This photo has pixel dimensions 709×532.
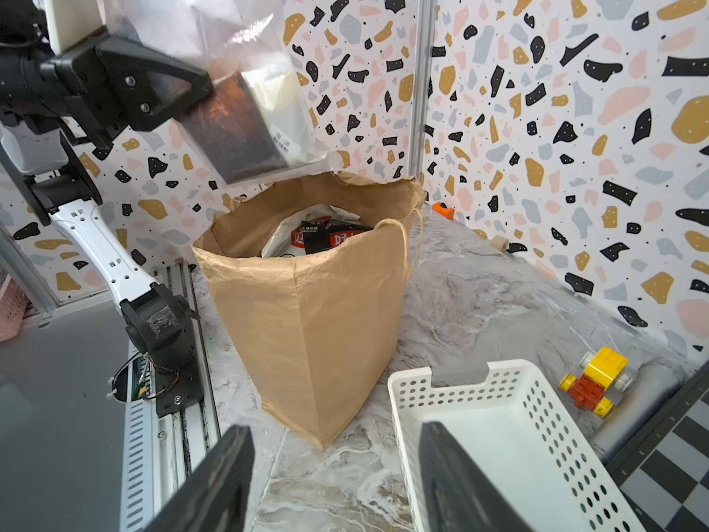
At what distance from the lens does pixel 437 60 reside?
816 mm

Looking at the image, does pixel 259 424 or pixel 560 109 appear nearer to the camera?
pixel 259 424

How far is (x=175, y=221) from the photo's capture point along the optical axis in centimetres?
73.6

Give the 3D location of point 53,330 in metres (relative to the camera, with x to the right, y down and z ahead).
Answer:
(-0.630, 0.125, 0.617)

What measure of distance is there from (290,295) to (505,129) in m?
0.661

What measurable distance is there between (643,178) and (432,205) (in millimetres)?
509

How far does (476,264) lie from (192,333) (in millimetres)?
640

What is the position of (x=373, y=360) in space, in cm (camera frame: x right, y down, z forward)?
(2.4, 12.3, 44.0)

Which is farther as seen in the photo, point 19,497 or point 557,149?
point 557,149

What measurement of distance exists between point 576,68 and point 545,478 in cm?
62.2

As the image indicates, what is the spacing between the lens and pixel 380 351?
0.451 m

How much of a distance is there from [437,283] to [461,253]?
0.431 ft

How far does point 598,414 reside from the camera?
18.68 inches

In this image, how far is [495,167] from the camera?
778 mm

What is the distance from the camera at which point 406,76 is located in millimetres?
848

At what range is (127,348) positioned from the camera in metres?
0.578

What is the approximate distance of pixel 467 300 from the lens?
0.664 m

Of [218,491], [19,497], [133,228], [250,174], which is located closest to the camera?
[218,491]

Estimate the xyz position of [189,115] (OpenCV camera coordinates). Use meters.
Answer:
(-0.146, -0.124, 0.265)

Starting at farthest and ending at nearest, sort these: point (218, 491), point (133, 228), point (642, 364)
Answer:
1. point (133, 228)
2. point (642, 364)
3. point (218, 491)

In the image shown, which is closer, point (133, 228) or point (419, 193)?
point (419, 193)

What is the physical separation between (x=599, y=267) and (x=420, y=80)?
60.0cm

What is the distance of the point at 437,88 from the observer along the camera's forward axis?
33.22 inches
